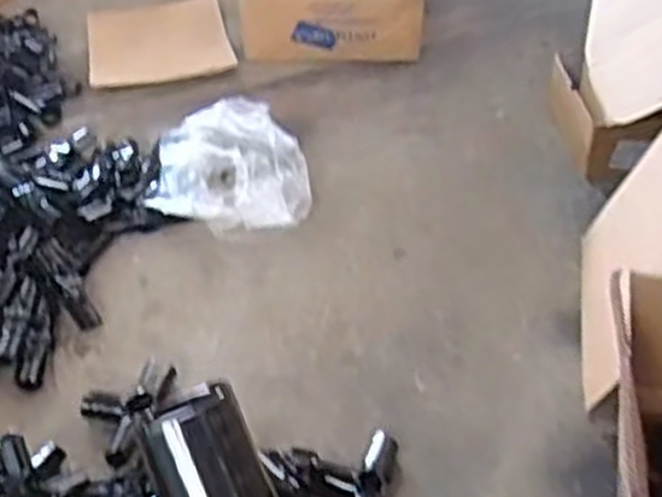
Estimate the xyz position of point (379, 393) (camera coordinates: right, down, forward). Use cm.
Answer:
(5.3, 16.6, 109.9)

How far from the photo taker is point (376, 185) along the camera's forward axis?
143.8 centimetres

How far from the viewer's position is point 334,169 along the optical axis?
1.456 metres

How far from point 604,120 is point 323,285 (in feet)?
1.753

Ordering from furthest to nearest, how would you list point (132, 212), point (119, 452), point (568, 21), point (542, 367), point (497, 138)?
point (568, 21)
point (497, 138)
point (132, 212)
point (542, 367)
point (119, 452)

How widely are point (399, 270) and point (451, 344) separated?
0.439 feet

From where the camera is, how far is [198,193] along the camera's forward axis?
131.3cm

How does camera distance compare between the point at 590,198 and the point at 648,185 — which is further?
the point at 590,198

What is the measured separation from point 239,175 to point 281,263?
15.8 centimetres

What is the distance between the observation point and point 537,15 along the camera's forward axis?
186.0 cm

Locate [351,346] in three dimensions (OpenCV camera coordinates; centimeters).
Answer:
(2.3, 12.0, 116.6)

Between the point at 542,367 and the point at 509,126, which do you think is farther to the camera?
the point at 509,126

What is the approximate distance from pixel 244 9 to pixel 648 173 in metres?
0.795

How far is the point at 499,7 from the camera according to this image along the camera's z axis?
192.9cm

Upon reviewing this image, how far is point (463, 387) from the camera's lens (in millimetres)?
1114

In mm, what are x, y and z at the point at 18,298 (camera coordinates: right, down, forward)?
(-402, 63, 1153)

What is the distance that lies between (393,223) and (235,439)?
1.129m

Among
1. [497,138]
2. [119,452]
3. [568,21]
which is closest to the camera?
[119,452]

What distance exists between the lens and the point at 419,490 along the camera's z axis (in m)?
1.004

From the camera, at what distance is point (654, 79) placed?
132.8 centimetres

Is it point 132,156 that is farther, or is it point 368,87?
point 368,87

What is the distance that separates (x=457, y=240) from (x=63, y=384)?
1.937 ft

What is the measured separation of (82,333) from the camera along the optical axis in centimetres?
115.8
